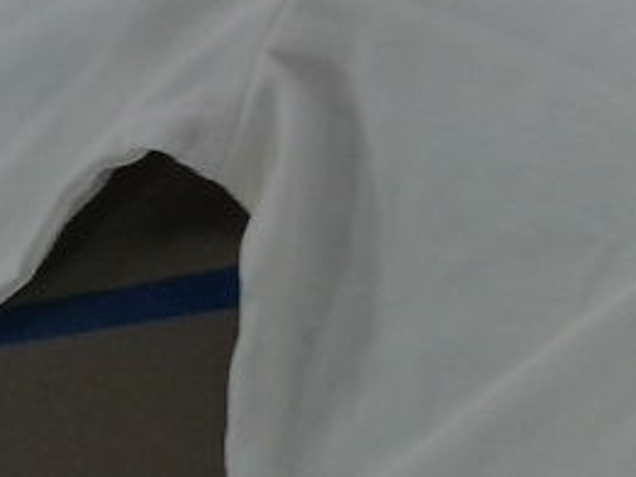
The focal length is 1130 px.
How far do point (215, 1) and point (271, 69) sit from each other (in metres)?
0.026

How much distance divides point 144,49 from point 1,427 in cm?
10.8

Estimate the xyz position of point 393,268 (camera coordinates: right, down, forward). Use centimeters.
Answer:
(1.7, 0.7, 27.3)

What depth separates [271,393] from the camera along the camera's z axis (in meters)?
0.277

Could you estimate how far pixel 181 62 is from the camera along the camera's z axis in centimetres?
29.4

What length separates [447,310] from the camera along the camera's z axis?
0.269 metres

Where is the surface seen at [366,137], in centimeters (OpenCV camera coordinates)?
(1.2, -2.5, 27.8)

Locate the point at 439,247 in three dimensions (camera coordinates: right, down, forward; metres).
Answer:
(0.028, 0.002, 0.271)

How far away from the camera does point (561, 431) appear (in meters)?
0.259

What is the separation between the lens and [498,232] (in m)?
0.267

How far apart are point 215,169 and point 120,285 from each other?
0.130 feet

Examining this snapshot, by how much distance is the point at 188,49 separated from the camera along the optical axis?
11.57 inches

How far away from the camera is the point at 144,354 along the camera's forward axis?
28.8cm

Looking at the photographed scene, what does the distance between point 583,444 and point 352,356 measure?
5.3cm

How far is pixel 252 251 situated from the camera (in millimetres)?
281

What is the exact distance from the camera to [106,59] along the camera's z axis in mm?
300

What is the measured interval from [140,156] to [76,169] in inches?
0.74
